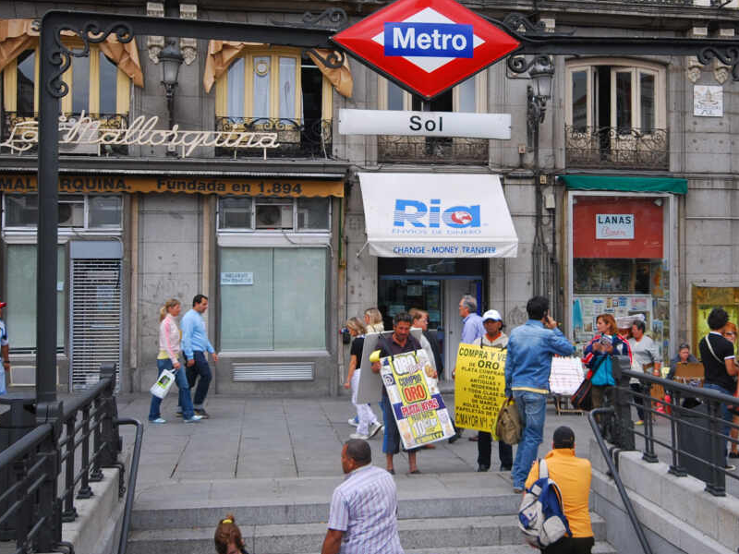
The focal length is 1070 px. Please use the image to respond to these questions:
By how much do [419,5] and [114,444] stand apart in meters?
5.17

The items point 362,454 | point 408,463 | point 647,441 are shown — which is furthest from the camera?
point 408,463

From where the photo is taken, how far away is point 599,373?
14219 millimetres

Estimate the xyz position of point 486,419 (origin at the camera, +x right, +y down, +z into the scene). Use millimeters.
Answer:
(1307, 1589, 11954)

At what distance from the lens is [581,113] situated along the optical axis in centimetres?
2165

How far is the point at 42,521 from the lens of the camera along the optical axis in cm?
684

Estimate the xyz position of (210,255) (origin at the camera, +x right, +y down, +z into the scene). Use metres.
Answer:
(-2.97, -0.42, 20.35)

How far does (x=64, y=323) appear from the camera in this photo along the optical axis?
2006cm

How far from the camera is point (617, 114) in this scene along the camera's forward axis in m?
21.7

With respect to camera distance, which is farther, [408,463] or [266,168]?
[266,168]

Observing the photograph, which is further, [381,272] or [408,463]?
[381,272]

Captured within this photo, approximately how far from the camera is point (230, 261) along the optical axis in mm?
20534

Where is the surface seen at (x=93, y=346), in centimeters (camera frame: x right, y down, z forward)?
(-500, 126, 2005)

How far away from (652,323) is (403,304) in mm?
5236

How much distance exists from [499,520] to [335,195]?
1089 cm

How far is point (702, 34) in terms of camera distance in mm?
21204

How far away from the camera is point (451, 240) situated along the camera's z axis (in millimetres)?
20164

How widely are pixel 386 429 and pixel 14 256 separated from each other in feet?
34.9

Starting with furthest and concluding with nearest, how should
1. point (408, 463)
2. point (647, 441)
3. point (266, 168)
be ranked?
1. point (266, 168)
2. point (408, 463)
3. point (647, 441)

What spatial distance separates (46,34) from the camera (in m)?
8.17

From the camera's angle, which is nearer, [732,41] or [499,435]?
[732,41]

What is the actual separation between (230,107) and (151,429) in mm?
7641

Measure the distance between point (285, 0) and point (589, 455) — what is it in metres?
11.4
